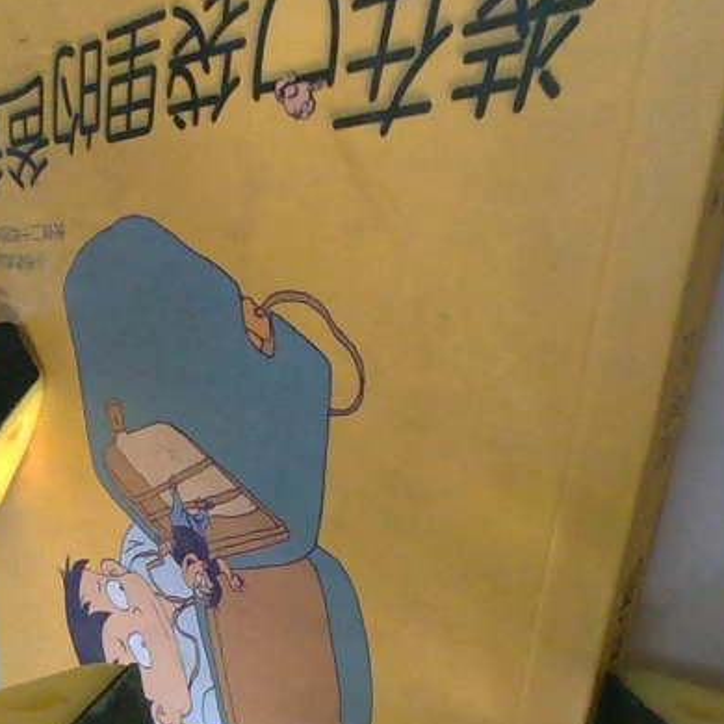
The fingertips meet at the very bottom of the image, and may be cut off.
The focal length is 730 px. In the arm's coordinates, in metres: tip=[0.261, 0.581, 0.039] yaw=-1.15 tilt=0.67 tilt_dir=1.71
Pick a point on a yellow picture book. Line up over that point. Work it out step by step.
Yellow picture book: at (439, 273)
Spot straight below the gripper: (426, 655)
Gap right in the image ≈ 0.001 m
Gap up in the image ≈ 0.053 m
Image right, in the arm's axes = (cos(yaw), sin(yaw)) = (cos(-1.15), sin(-1.15)) = (0.408, -0.913)
Image up, in the arm's axes = (-sin(yaw), cos(yaw)) = (0.913, 0.408)
Move = gap right * image right + gap up * image up = 0.001 * (0.408, -0.913) + 0.053 * (0.913, 0.408) = (0.049, 0.021) m
Goal = tip + move = (0.261, 0.581) + (0.049, 0.021) = (0.310, 0.602) m
Length of the move = sqrt(0.049^2 + 0.021^2) = 0.053 m
Lined up to begin with (within 0.02 m)? 0.053 >= 0.02, so no
